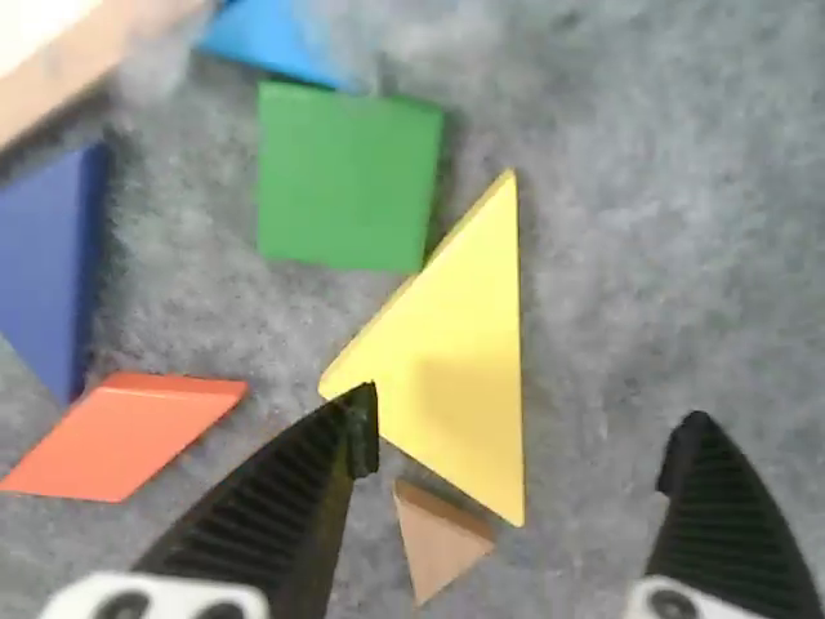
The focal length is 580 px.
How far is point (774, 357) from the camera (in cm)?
15.0
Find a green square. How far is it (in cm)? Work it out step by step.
Pixel: (344, 174)
Endpoints: (258, 168), (435, 191)
Size in pixels = √((435 - 258)² + (191 - 168)²) = 178 px
Actual size ≈ 3.7 cm
Distance from the camera = focal length · actual size / size in pixels = 580 · 3.7 / 178 = 12.1 cm
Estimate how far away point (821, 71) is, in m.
0.12
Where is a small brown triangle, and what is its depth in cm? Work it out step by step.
Pixel: (438, 540)
Endpoints: (403, 543), (491, 526)
Size in pixels = √((491 - 403)² + (543 - 526)²) = 90 px
Actual size ≈ 2.6 cm
Distance from the camera = focal length · actual size / size in pixels = 580 · 2.6 / 90 = 16.8 cm
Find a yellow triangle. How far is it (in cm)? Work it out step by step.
Pixel: (458, 355)
Endpoints: (341, 352), (520, 348)
Size in pixels = √((520 - 341)² + (352 - 348)²) = 179 px
Actual size ≈ 4.3 cm
Distance from the camera = focal length · actual size / size in pixels = 580 · 4.3 / 179 = 13.9 cm
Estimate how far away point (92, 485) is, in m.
0.16
